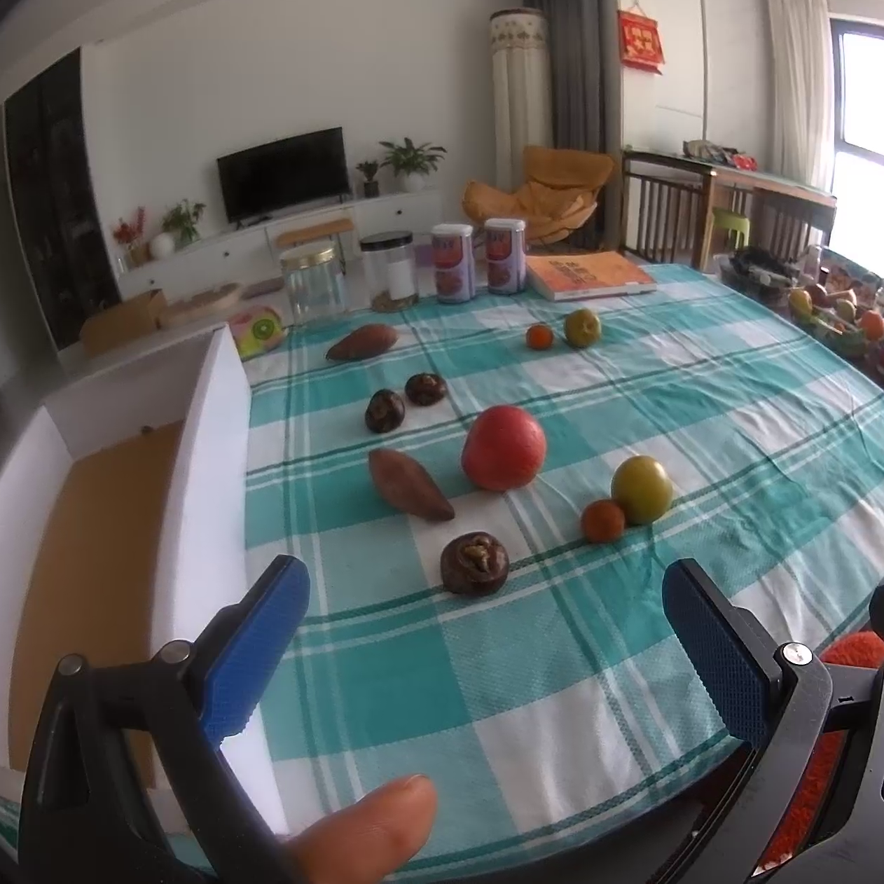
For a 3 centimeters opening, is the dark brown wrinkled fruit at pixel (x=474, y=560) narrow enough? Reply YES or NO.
NO
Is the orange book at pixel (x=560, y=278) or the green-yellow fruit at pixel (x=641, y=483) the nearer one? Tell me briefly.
The closer one is the green-yellow fruit.
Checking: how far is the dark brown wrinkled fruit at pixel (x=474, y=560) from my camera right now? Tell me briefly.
The camera is 27.1 centimeters from the dark brown wrinkled fruit at pixel (x=474, y=560).
